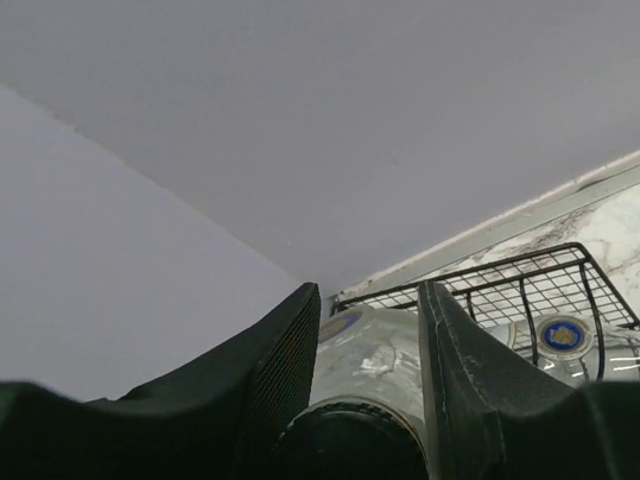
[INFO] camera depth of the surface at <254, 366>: 8.8cm
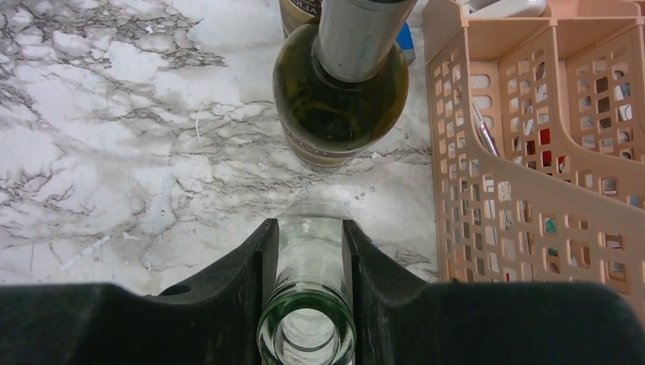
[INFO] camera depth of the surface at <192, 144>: 35.3cm
